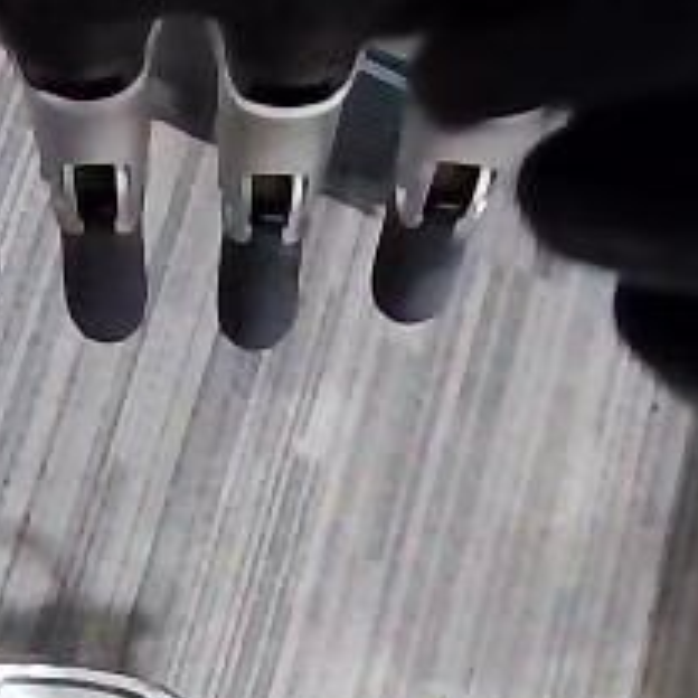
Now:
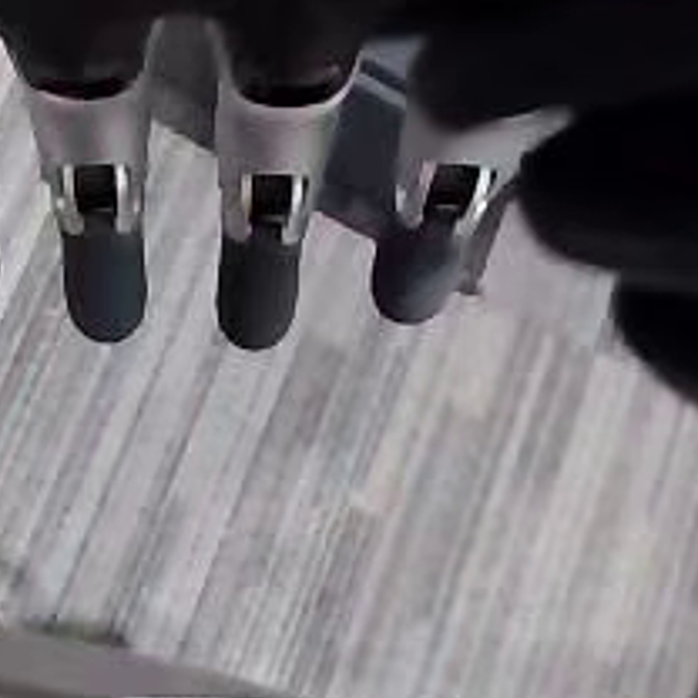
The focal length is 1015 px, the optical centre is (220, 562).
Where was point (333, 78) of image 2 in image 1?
on the gripper
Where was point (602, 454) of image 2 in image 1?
[545, 380]
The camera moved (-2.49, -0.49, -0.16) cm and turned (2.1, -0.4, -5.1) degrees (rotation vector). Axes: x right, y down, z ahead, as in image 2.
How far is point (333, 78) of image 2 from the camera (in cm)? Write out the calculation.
Match in image 1: it moves with the camera, so can't triangulate
Depth ≈ 12.0 cm
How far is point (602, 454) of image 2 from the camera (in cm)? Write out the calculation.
Match in image 1: (545, 380)
Lens distortion: small
Corrected for the turn = (545, 380) rotated by (-2.1, 0.4, 5.1) degrees = (564, 447)
Disparity in x = 564 - 602 = -38 px
Pixels from centre = 564 - 220 = 344 px
Depth = (focal length * move right - pixels from centre * move ahead) / disparity = (1015 * (-2.49) - 344 * (-0.16)) / (-38) = (-2527.35 - (-55.04)) / (-38) = -2472.31 / (-38) = 65.1 cm
